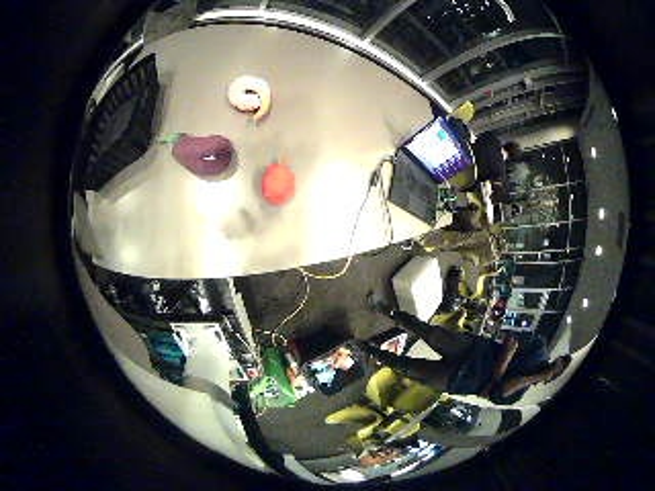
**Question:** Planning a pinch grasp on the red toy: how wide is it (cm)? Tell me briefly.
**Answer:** Maybe 6.8 centimetres.

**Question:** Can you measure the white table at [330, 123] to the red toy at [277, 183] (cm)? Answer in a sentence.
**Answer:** It comes to 28.6 centimetres.

